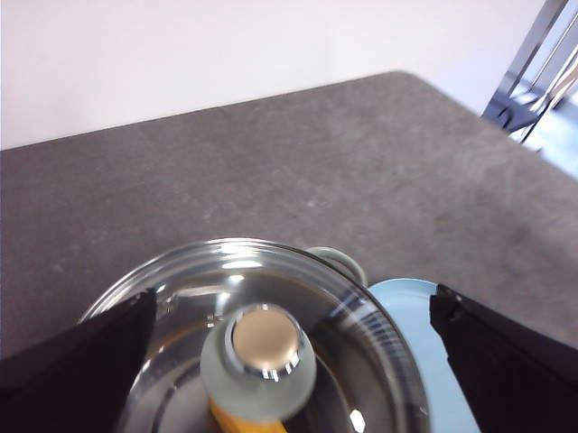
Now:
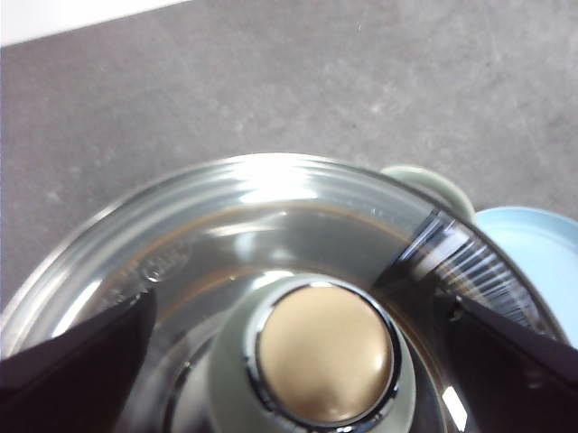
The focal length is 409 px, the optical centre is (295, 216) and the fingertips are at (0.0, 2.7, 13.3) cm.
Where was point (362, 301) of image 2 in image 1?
[286, 317]
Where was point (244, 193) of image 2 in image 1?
[214, 263]
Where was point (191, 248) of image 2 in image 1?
[177, 301]
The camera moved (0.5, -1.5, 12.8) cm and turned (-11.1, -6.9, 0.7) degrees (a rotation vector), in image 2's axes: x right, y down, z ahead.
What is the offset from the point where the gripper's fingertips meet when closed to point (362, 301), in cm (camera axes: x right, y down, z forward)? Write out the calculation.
Match in image 1: (286, 317)
Lens distortion: small
With the camera's turn undone = (286, 317) rotated by (11.1, 6.9, -0.7) degrees = (336, 236)
Disparity in y = 236 - 301 = -65 px
Pixels from centre = 236 - 216 = 20 px
Depth = (focal length * move down - pixels from centre * move ahead) / disparity = (409 * (-1.5) - 20 * 12.8) / (-65) = (-613.5 - 256) / (-65) = -869.5 / (-65) = 13.4 cm
Right of the camera = (x - centre x) * depth / focal length = (362 - 295) * 13.4 / 409 = 2.2 cm
Down from the camera = (y - centre y) * depth / focal length = (301 - 216) * 13.4 / 409 = 2.8 cm
From the fingertips = (right, down, depth) - fingertips = (2.2, 2.8, 13.4) - (0.0, 2.7, 13.3) = (2.2, 0.1, 0.1) cm
Between the fingers? maybe
